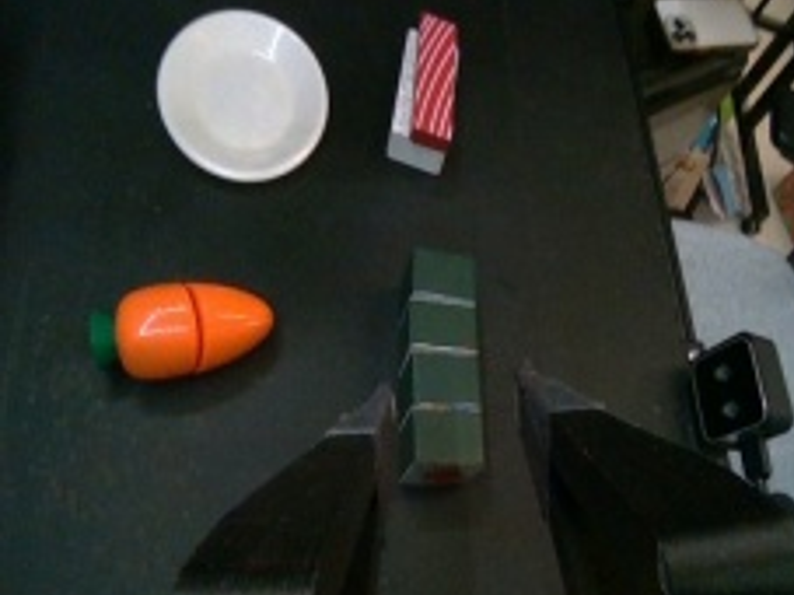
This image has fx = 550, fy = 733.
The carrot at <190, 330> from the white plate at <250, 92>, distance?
Best guess: 14.8 cm.

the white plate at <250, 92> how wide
About 10.3 cm.

